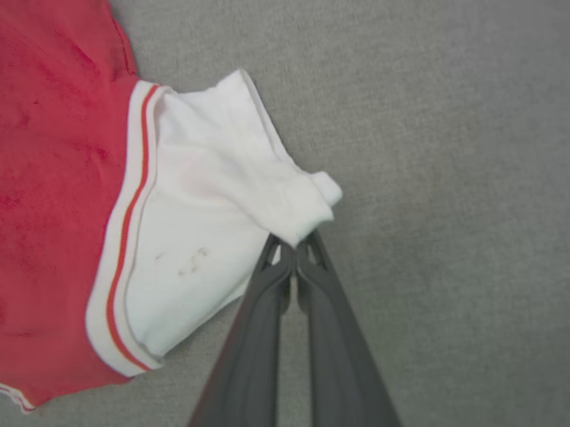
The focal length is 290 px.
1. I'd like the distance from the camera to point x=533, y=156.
About 13.0 cm.
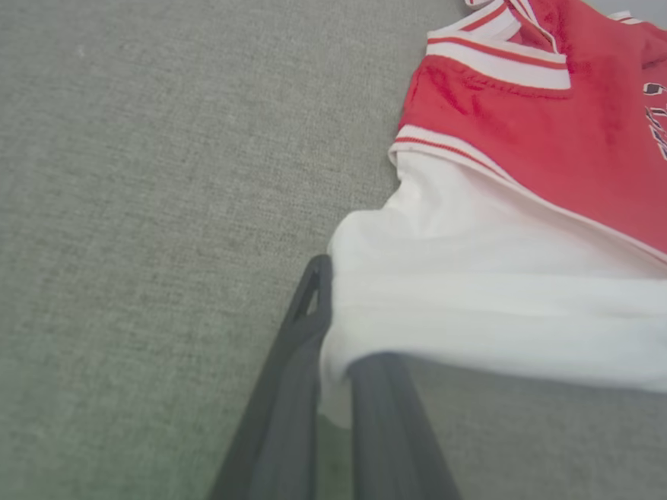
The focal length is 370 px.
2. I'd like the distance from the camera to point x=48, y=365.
About 9.5 cm.
